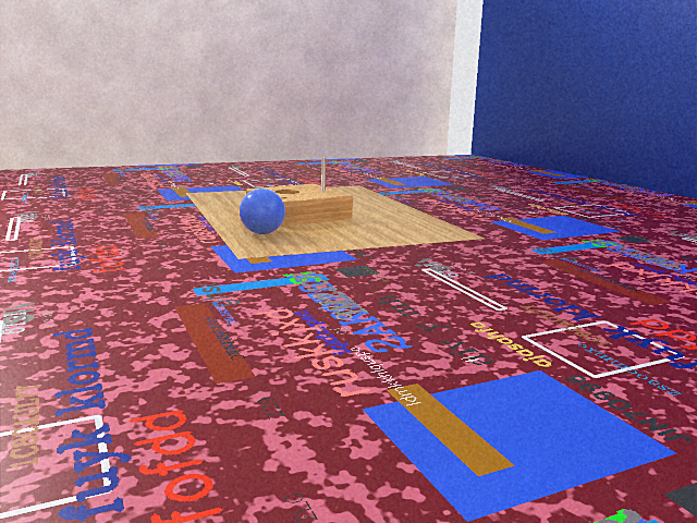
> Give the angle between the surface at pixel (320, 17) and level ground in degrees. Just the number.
90
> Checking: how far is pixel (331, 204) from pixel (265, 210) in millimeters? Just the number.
92
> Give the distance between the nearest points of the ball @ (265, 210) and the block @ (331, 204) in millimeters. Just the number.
9
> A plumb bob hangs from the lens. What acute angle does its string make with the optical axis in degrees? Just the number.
74
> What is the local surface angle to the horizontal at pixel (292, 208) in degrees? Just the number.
90
